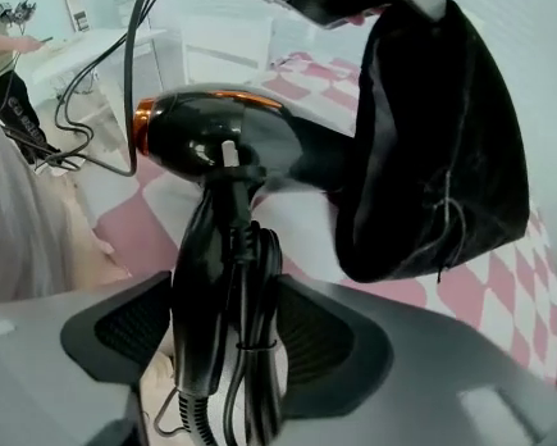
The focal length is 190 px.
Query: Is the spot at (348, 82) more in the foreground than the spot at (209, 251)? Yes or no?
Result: no
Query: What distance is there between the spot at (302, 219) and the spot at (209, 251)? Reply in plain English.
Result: A string stretched from the spot at (302, 219) to the spot at (209, 251) would measure 9.9 cm.
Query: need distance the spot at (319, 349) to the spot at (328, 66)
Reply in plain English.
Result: The spot at (328, 66) lies at a distance from the spot at (319, 349) of about 51.6 cm.
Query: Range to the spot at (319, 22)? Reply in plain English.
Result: The spot at (319, 22) is at a depth of 12.0 cm.
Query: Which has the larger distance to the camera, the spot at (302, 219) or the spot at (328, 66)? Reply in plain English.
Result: In this photo, of the spot at (302, 219) and the spot at (328, 66), the more distant one is the spot at (328, 66).
